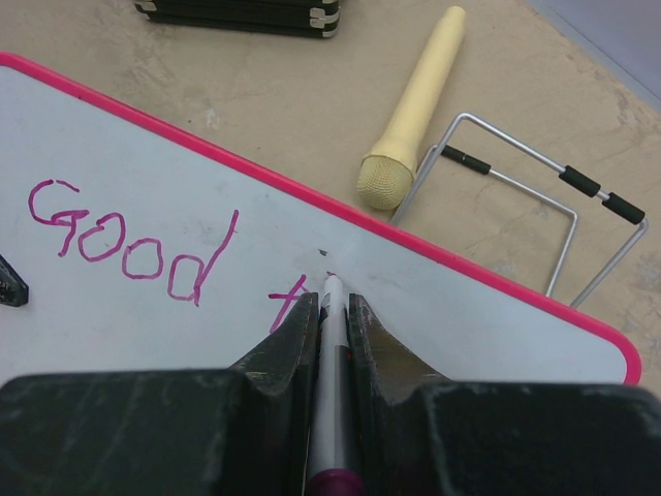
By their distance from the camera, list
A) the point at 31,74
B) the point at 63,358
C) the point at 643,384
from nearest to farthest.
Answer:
the point at 31,74
the point at 63,358
the point at 643,384

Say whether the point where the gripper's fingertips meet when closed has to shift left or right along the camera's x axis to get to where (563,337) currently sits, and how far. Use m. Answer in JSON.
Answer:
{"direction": "right", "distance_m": 0.105}

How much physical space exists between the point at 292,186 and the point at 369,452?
0.130 meters

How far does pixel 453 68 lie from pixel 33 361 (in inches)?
16.60

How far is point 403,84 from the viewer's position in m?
0.404

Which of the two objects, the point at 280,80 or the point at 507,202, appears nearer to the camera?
the point at 507,202

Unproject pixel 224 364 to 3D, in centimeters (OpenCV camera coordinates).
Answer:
(-5.9, 5.7, 21.0)

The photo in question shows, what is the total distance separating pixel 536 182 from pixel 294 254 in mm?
285

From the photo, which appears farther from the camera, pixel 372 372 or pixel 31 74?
pixel 31 74

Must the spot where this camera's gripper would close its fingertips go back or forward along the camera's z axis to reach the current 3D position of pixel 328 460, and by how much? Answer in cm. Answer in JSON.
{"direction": "back", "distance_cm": 7.2}

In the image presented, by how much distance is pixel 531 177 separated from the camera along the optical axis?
1.238ft

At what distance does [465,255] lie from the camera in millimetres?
360

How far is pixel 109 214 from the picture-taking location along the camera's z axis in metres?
0.196

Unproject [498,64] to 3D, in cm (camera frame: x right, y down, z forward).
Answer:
(16.4, -19.5, 41.3)

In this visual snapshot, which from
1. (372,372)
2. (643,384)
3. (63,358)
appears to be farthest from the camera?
(643,384)

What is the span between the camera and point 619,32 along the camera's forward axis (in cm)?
41.9

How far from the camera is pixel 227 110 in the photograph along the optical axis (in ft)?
1.282

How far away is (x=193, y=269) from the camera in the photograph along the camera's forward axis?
0.197m

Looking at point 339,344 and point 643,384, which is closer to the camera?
point 339,344

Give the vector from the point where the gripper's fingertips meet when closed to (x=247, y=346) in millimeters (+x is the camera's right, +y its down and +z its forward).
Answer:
(-45, 29, 59)

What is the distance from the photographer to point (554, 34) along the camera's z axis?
1.401 ft

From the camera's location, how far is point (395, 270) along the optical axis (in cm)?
18.5

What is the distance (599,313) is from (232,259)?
1.056 feet

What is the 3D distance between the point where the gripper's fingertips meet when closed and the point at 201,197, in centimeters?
8.6

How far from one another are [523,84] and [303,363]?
1.394ft

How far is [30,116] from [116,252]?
7.3 centimetres

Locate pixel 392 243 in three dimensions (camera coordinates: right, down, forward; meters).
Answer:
(0.025, -0.005, 0.183)
